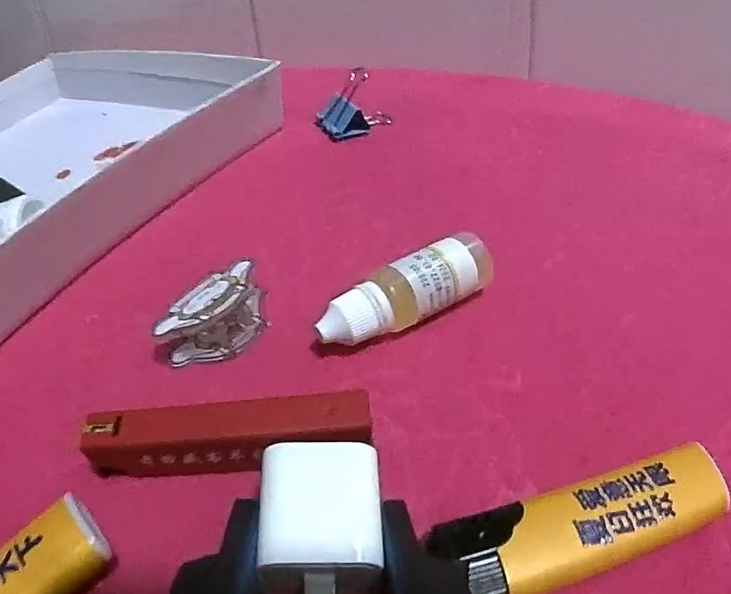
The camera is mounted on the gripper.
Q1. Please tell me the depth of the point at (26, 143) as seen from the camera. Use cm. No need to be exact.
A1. about 32 cm

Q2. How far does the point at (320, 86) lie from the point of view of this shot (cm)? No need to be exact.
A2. about 34 cm

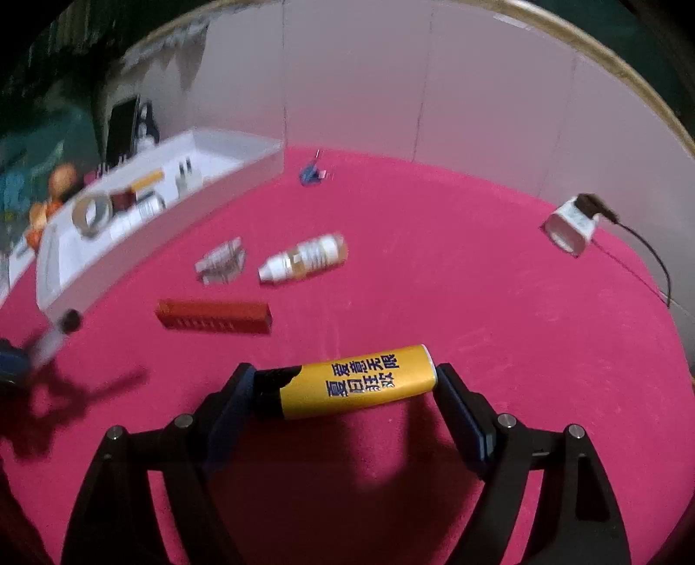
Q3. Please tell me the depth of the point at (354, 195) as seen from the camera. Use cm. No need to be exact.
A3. about 26 cm

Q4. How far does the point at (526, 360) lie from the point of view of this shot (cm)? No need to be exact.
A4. about 14 cm

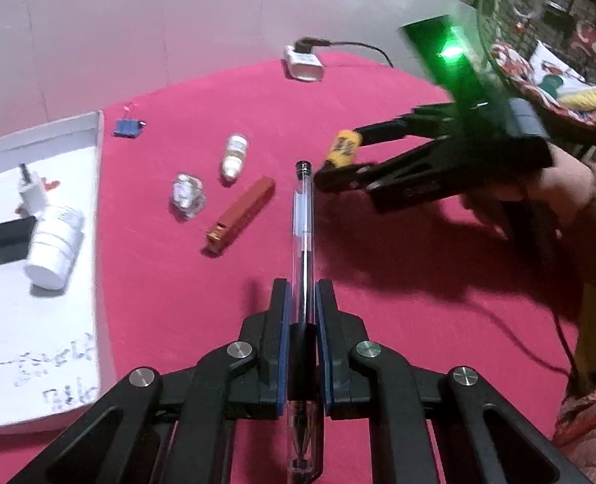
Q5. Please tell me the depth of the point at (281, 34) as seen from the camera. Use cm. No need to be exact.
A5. about 51 cm

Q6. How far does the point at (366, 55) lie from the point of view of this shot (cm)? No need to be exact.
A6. about 73 cm

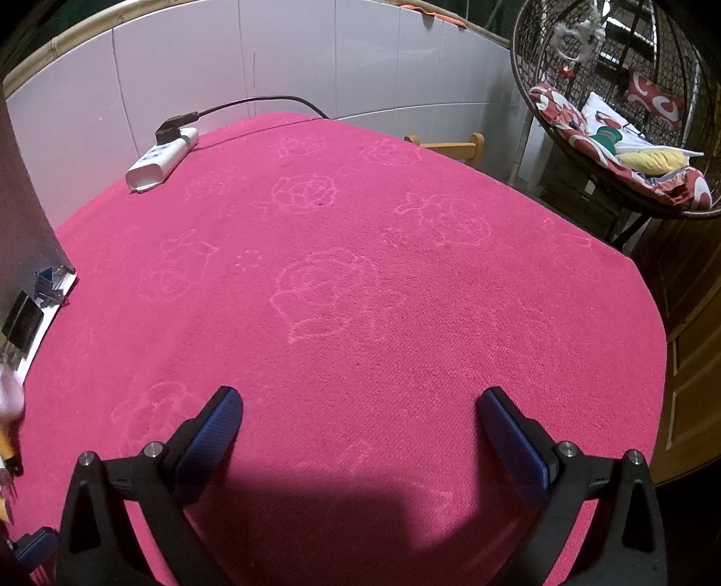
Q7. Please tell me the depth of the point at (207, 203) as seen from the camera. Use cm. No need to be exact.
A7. about 20 cm

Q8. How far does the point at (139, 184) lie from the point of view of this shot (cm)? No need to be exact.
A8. about 23 cm

